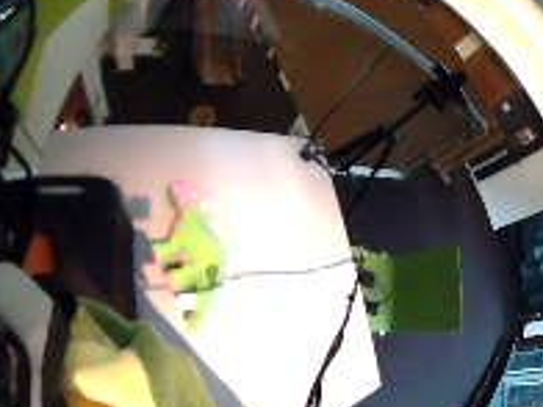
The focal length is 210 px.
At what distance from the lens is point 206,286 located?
0.362 metres

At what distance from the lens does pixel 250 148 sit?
1.901 ft

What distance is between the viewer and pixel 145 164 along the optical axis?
0.449 meters

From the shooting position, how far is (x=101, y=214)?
274 mm

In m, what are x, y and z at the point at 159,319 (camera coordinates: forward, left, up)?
(0.338, 0.223, -0.215)

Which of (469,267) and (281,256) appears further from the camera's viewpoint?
(469,267)

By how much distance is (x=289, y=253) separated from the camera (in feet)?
1.638

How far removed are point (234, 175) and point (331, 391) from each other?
609 millimetres

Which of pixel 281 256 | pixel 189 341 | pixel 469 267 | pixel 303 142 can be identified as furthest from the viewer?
pixel 469 267

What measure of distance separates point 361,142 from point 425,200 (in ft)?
7.262

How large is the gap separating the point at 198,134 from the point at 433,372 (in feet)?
8.759

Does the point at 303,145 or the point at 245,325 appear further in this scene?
the point at 303,145

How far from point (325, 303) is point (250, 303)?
0.198m

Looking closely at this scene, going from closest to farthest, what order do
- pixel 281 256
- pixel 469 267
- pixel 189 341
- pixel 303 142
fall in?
pixel 189 341 < pixel 281 256 < pixel 303 142 < pixel 469 267

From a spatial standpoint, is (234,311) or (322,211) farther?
(322,211)

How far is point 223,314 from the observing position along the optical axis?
387 millimetres

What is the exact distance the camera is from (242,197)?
512mm

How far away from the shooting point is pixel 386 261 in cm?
97.4

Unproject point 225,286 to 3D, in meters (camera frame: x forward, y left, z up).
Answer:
(0.414, 0.099, -0.172)

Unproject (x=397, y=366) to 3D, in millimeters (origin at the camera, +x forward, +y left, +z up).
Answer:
(1205, -1035, -1339)

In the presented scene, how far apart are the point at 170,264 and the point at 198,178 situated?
212 millimetres

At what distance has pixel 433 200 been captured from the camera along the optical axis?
7.705 ft

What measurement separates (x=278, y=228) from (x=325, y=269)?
0.552 ft
